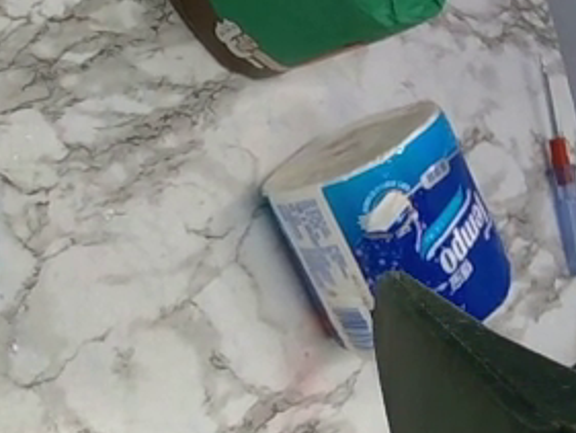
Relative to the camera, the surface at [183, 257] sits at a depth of 43 centimeters.
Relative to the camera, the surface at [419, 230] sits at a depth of 42 centimeters.
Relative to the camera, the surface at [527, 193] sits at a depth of 70 centimeters.
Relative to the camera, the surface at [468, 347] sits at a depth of 10 centimeters.
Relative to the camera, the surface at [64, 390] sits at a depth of 37 centimeters.
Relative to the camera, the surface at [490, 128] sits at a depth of 67 centimeters.
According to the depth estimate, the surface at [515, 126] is 70 centimeters from the camera.
